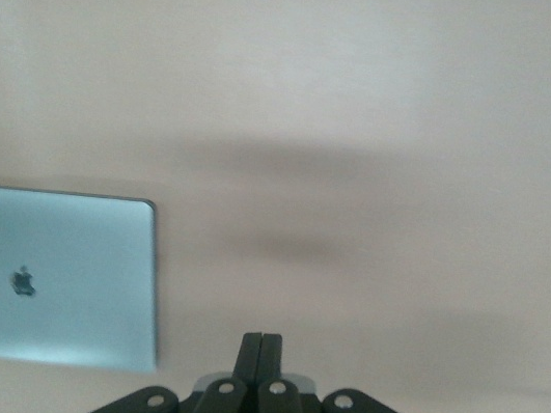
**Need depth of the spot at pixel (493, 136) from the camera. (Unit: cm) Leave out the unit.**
39.0

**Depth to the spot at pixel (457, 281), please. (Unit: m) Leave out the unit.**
0.430

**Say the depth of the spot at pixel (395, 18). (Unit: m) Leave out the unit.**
0.372

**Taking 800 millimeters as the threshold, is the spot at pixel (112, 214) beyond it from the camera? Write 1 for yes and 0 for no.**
0

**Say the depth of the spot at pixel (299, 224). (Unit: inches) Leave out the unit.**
16.9

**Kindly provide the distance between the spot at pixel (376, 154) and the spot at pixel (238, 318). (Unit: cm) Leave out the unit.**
24.0

